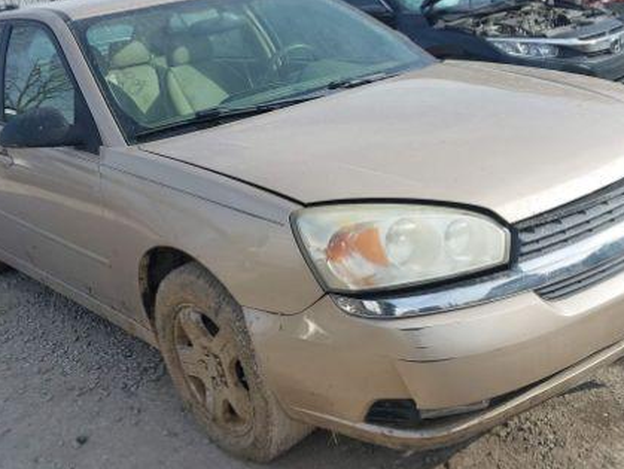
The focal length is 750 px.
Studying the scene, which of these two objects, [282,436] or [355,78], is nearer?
[282,436]

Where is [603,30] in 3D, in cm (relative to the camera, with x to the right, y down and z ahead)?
(262, -183, 675)

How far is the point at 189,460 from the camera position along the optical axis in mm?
2829

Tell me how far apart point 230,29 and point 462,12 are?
4.22 m

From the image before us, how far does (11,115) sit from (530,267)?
108 inches

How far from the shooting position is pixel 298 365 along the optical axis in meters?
2.19

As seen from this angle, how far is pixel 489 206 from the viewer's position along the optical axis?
2.10 meters

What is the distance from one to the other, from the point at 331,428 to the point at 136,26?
1.99 metres

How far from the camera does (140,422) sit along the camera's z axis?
3.12m

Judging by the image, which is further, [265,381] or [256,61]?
[256,61]

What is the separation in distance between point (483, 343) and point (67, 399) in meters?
2.14

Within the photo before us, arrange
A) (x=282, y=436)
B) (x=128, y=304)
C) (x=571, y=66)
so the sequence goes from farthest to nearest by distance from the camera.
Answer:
(x=571, y=66)
(x=128, y=304)
(x=282, y=436)

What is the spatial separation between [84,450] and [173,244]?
3.40ft

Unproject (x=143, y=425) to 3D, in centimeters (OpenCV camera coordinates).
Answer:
(-70, 79, 310)

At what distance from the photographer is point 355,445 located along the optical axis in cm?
277

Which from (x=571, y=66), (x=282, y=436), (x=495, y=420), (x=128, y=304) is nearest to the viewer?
(x=495, y=420)

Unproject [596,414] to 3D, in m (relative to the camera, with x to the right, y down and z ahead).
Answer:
(1.03, 0.65, 2.73)

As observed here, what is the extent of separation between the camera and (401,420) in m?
2.13

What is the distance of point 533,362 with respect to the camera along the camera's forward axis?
6.79 feet

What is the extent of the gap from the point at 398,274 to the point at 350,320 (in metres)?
0.18

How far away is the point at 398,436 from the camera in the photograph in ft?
6.97

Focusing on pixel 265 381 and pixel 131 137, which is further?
pixel 131 137

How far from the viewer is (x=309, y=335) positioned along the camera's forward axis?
214 cm
